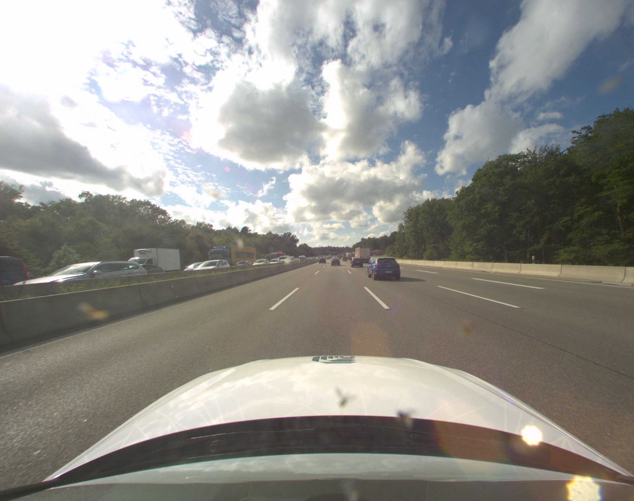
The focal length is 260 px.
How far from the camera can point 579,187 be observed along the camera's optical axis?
4144 centimetres

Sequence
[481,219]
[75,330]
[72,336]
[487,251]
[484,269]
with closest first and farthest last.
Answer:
[72,336]
[75,330]
[484,269]
[481,219]
[487,251]

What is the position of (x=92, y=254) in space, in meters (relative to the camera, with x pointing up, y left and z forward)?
(-0.56, 33.96, 41.69)

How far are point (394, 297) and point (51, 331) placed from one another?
31.1 feet

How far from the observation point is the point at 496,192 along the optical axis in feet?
159

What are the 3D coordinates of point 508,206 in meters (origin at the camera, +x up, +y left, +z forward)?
(8.35, -37.07, 49.13)

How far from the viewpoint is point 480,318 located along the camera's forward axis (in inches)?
237

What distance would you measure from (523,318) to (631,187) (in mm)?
42351

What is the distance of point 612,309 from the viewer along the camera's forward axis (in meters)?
6.53

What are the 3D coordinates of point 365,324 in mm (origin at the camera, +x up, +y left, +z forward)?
(-1649, -1106, 5808)

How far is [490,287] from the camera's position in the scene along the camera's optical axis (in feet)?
39.2

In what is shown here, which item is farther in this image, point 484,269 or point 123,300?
point 484,269

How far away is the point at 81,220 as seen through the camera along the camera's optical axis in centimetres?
5548

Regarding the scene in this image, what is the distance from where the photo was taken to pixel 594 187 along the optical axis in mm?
41376

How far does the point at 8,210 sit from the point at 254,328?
316 feet

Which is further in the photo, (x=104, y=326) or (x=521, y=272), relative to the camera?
(x=521, y=272)

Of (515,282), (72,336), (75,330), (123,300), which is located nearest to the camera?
(72,336)

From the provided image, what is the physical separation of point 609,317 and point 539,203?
51.2 metres

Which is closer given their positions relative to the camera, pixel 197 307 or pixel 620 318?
pixel 620 318

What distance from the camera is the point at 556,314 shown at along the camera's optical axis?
616 cm

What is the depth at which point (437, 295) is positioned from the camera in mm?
9733

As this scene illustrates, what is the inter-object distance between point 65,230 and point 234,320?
63558mm

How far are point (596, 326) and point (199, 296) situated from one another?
12454mm
